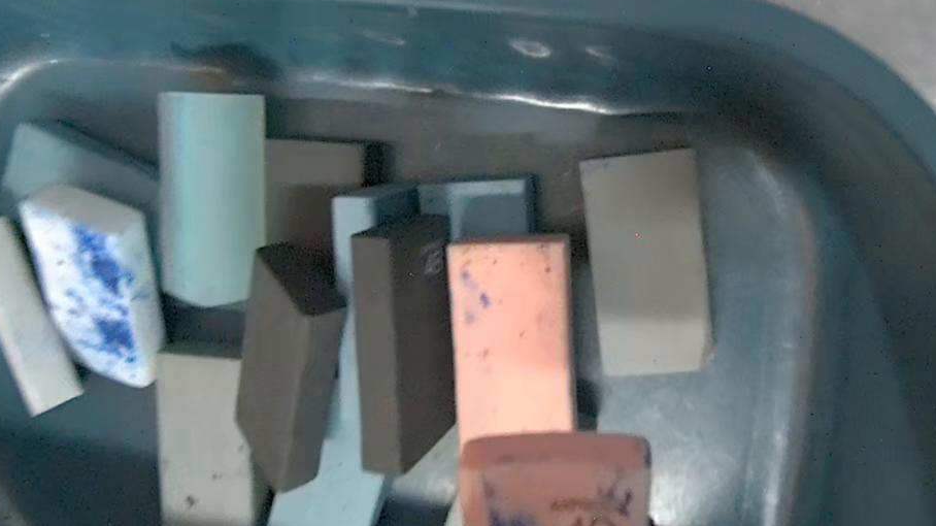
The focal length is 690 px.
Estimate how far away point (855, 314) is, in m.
0.138
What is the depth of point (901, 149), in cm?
8.9
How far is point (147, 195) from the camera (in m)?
0.164
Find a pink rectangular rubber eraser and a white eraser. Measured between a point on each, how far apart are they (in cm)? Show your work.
Pink rectangular rubber eraser: at (506, 273), depth: about 14.0 cm
White eraser: at (87, 234), depth: about 14.7 cm
Offset across the image: about 9.0 cm
Depth offset = 14.7 - 14.0 = 0.7 cm
Distance = sqrt(offset across the image^2 + depth offset^2) = sqrt(9.0^2 + 0.7^2) = 9.0 cm
